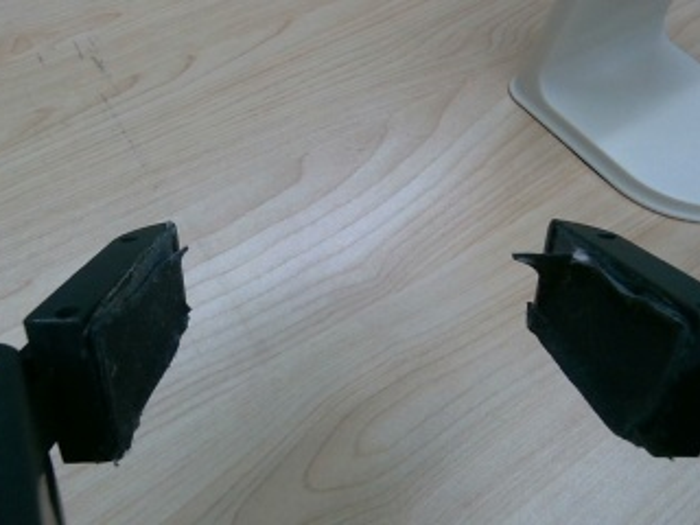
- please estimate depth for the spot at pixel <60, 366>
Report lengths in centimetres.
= 6.9
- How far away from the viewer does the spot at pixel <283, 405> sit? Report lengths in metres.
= 0.179
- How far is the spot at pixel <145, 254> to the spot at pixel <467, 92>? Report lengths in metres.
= 0.228
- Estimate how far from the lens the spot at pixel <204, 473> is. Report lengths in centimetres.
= 16.5
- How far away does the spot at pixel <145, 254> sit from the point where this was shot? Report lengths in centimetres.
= 8.8
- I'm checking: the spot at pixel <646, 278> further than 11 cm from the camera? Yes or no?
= No.
